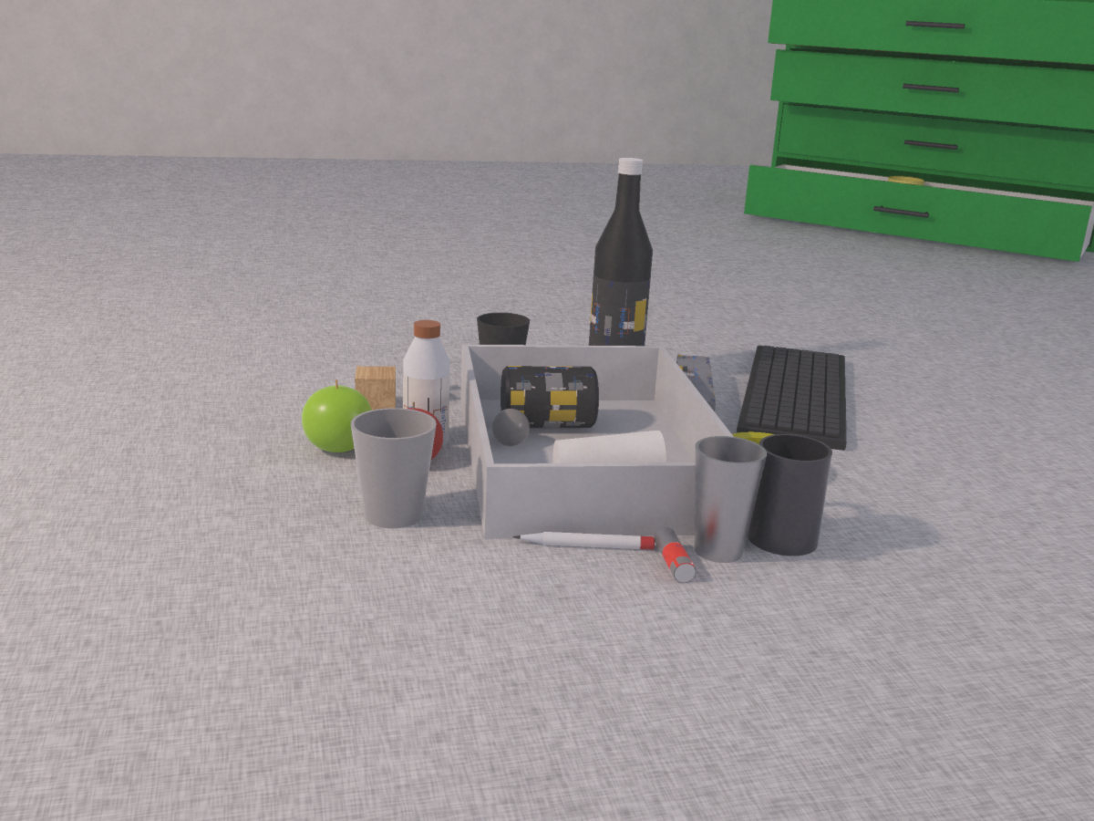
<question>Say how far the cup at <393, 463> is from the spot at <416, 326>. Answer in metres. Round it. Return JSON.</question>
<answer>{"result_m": 0.2}</answer>
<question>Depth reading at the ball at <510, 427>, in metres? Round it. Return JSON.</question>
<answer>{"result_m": 1.2}</answer>
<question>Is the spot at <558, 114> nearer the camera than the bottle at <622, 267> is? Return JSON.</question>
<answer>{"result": false}</answer>
